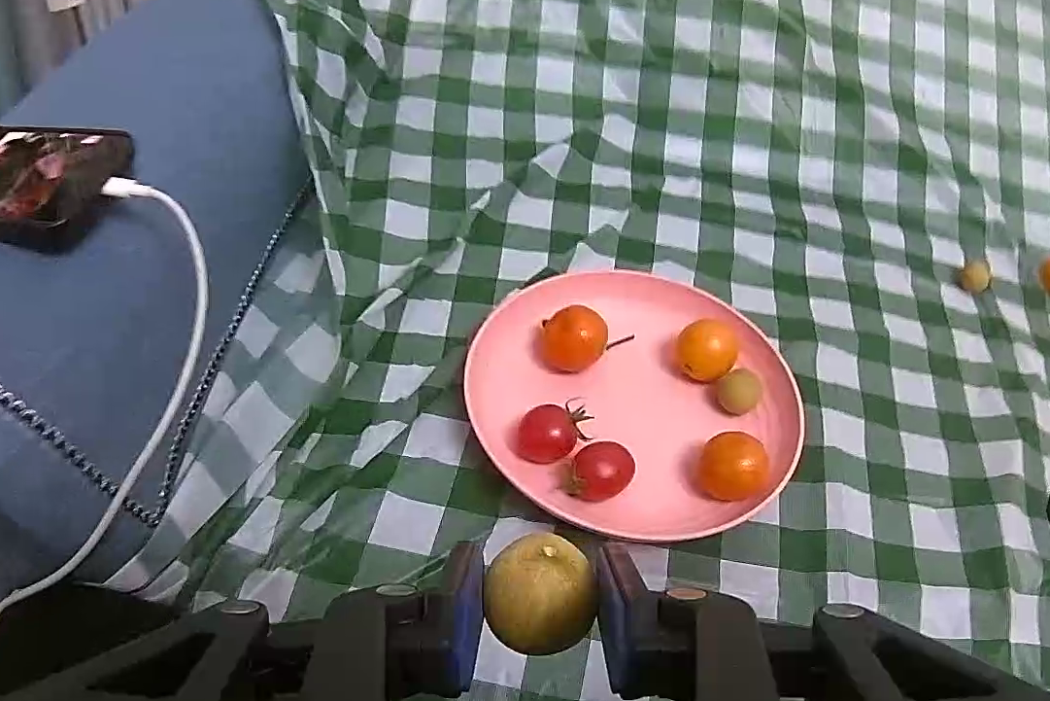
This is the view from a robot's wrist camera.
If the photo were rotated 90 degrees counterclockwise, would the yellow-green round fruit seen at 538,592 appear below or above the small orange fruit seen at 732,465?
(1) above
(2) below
2

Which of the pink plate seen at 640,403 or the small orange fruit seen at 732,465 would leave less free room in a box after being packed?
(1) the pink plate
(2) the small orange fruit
1

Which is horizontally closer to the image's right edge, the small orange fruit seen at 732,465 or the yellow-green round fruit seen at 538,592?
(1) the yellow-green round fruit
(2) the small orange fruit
2

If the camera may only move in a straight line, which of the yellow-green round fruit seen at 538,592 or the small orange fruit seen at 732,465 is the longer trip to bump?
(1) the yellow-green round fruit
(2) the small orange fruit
2

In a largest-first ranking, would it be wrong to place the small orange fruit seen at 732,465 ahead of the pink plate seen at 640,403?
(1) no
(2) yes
2

